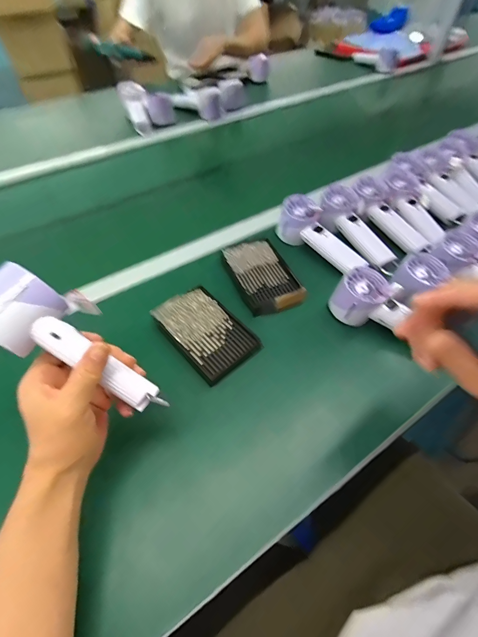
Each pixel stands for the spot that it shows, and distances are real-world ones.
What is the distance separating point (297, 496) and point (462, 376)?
357 millimetres

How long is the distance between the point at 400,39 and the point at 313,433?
66.73 inches

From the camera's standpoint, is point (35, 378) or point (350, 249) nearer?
point (35, 378)

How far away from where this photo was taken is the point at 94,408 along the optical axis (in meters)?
0.326

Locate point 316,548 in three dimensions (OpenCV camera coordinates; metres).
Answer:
(0.119, 0.352, 0.492)

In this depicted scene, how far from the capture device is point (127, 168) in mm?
1024

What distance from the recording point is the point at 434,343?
9.24 inches

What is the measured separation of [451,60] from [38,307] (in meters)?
2.208

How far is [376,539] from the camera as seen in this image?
1.569ft

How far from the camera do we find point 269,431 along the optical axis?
1.730ft

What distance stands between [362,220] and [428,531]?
49.8cm

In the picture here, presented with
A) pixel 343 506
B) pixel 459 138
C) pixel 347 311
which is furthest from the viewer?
pixel 459 138

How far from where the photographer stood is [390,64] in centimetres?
119.3

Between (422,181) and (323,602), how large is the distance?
2.440ft

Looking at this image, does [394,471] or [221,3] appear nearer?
[394,471]

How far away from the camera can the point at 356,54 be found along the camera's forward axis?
4.137ft

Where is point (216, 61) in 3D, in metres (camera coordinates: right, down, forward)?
(-0.077, -0.895, 1.118)

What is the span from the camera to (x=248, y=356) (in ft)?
1.445

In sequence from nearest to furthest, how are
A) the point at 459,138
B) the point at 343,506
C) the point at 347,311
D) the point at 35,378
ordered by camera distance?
1. the point at 35,378
2. the point at 347,311
3. the point at 343,506
4. the point at 459,138

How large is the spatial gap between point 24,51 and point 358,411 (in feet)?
8.665

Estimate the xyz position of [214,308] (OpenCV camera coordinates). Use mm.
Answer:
(-36, -14, 467)

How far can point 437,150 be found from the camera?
0.703m

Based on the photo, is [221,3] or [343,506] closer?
[343,506]
